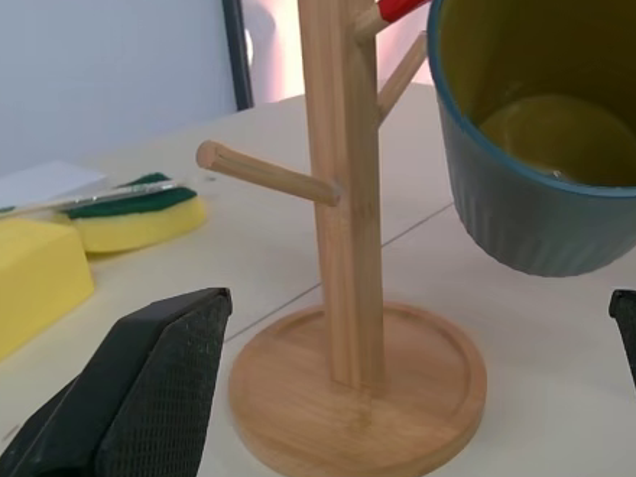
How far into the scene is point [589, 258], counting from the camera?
Close to 0.14m.
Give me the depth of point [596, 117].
0.18m or so.
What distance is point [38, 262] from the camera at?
Point [38, 262] sits about 0.35m away.
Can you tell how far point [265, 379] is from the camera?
It's roughly 0.28m from the lens.
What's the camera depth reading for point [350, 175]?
Point [350, 175] sits about 0.22m away.
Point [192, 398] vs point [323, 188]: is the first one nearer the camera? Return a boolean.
True
